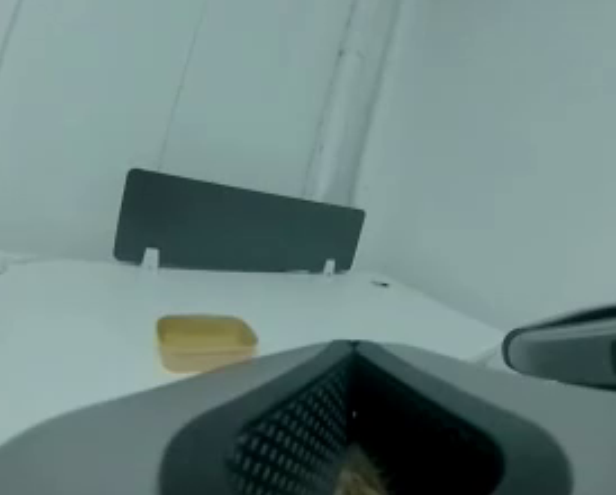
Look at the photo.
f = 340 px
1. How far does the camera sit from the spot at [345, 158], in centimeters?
approximately 123.9 cm
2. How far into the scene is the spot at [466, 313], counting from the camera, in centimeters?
approximately 112.3 cm
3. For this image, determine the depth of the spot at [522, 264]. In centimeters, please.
approximately 97.9 cm
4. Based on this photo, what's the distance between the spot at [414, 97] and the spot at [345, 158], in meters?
approximately 0.410 m
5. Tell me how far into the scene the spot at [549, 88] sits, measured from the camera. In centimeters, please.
approximately 87.6 cm
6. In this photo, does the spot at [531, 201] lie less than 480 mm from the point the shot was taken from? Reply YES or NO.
NO
